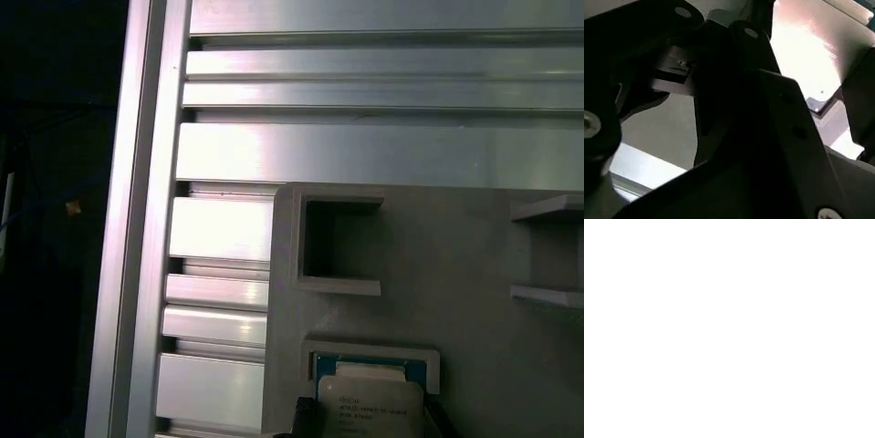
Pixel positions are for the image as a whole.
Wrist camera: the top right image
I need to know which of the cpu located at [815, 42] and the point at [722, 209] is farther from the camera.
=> the cpu located at [815, 42]
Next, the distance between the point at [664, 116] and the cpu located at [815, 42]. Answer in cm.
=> 8.6 cm
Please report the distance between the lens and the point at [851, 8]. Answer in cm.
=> 13.5 cm
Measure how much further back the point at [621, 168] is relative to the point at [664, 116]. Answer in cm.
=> 3.3 cm
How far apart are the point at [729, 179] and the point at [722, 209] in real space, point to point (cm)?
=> 0.8 cm
